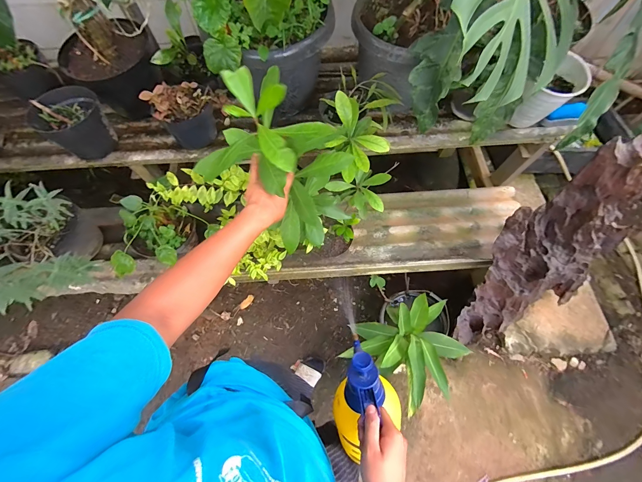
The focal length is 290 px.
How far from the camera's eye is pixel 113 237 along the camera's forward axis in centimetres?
121.2

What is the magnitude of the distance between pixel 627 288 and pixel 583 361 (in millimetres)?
567

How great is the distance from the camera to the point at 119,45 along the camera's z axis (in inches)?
36.30

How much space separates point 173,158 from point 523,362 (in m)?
1.747

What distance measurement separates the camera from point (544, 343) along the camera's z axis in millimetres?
1405

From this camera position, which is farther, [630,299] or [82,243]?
[630,299]

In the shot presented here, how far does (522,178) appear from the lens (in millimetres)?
1800

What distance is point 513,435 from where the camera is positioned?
1.280 m

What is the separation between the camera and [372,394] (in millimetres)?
488

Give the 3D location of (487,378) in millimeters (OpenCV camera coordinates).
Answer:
(789, 653, 1378)

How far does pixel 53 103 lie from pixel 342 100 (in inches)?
33.38

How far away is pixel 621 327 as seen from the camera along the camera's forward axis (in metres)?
1.489

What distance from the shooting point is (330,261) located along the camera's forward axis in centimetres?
113.0

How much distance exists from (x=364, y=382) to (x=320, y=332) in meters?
0.988

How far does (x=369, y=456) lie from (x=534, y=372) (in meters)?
1.406

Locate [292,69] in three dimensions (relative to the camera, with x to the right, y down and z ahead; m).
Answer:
(-0.078, -0.461, 0.783)

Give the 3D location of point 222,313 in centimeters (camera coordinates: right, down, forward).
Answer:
(-50.6, 37.4, 149.4)

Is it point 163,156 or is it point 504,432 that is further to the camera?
point 504,432

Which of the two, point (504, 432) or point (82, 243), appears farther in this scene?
point (504, 432)

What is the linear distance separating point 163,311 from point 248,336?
1.136 metres

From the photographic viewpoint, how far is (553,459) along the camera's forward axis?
4.122 ft

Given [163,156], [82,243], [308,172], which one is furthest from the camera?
[82,243]

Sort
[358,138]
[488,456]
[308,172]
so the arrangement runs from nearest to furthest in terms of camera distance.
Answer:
[308,172]
[358,138]
[488,456]
